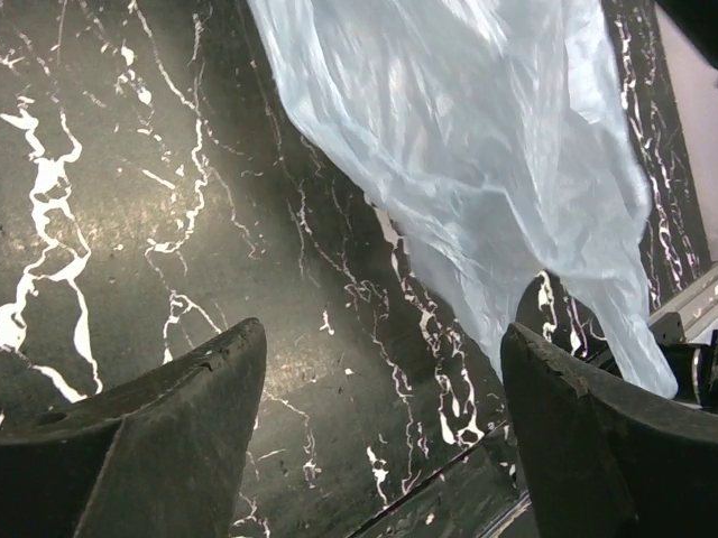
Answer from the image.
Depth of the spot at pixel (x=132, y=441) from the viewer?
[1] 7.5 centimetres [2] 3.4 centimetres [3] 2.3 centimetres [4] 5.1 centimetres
1
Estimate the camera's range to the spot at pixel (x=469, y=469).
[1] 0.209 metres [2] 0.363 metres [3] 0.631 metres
2
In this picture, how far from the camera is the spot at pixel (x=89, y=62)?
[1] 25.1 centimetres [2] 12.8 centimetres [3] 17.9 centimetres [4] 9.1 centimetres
1
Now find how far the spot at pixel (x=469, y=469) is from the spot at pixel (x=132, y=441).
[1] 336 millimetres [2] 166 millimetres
1
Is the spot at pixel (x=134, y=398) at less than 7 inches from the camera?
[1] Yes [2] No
1
